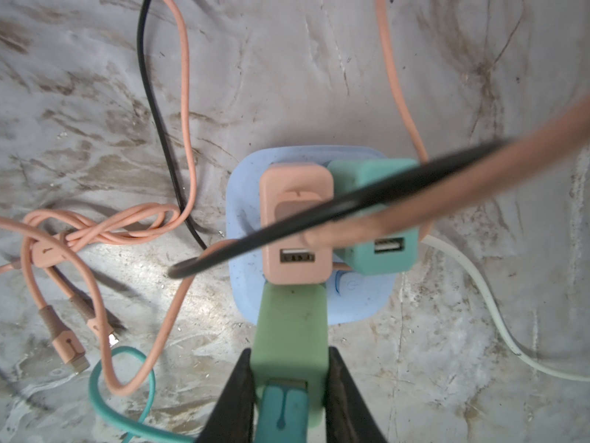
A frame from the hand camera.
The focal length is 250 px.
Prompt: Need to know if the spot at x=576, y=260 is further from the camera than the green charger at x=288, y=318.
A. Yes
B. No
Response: A. Yes

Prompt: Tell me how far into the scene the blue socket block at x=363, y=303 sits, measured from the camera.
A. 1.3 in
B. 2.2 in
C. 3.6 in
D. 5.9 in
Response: D. 5.9 in

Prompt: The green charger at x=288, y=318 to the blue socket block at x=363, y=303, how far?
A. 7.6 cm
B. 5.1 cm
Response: A. 7.6 cm

